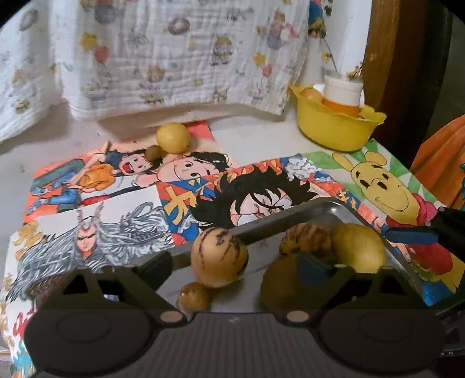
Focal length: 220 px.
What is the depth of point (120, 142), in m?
0.36
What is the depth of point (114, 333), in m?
0.04
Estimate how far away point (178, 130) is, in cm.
33.7
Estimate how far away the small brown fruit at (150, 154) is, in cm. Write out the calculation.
True span ≈ 3.3 cm
Edge pixels: (144, 158), (161, 148)
Span in the image = √((161 − 144)² + (158 − 148)²) = 20 px
Depth = focal length × true span / span in the image = 220 × 3.3 / 20 = 36.3 cm
